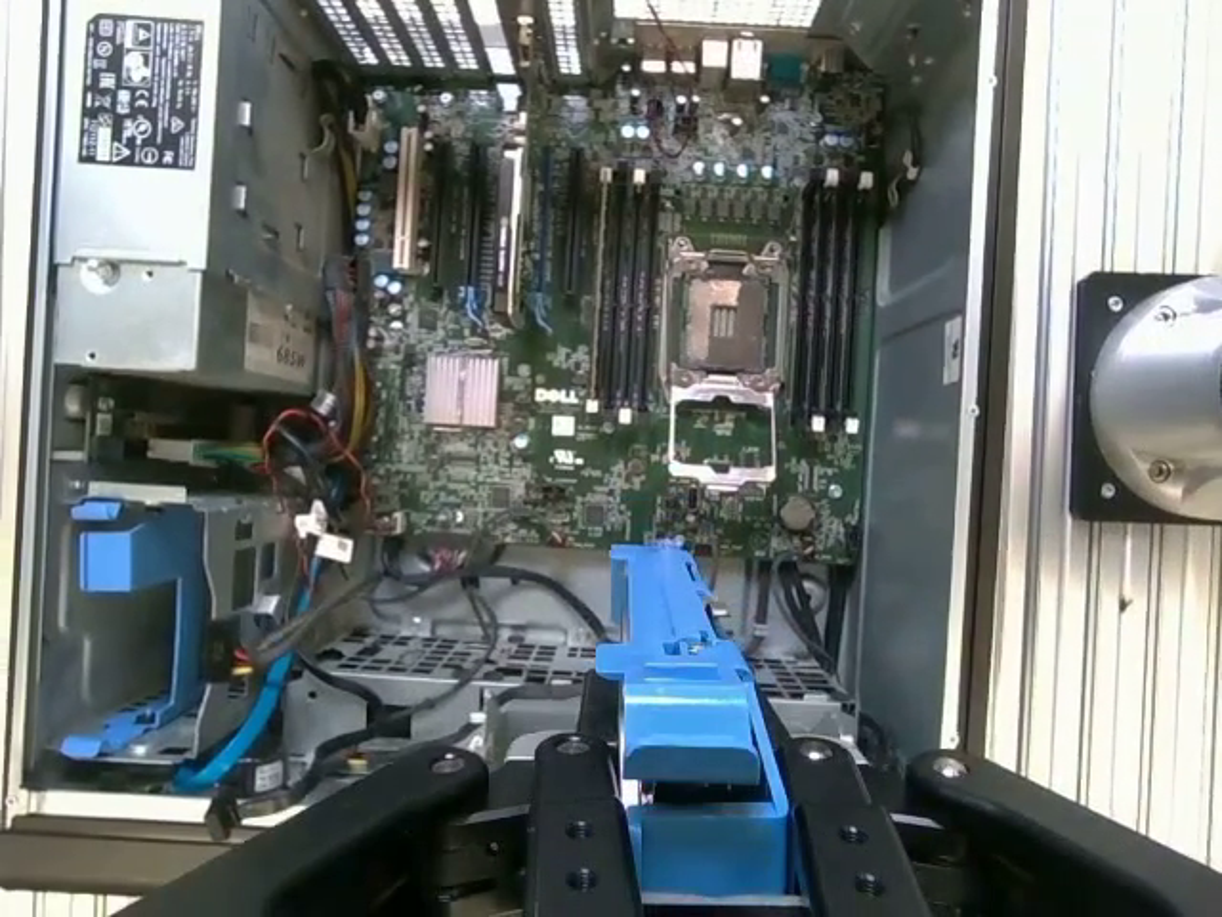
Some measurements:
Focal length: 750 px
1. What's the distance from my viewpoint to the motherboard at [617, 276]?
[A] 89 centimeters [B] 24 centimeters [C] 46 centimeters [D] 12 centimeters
[C]
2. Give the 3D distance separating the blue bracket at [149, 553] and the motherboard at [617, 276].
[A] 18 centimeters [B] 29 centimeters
[B]
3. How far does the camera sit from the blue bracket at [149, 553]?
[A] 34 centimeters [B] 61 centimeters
[A]
